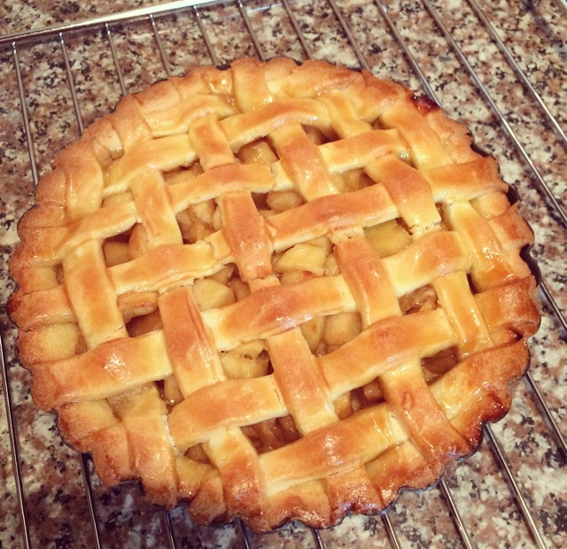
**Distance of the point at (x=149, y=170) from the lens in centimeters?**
46.0 centimetres.

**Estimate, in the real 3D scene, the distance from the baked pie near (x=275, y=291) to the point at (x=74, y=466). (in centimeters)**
14.7 centimetres.

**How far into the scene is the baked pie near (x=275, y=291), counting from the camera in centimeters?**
42.3 centimetres.

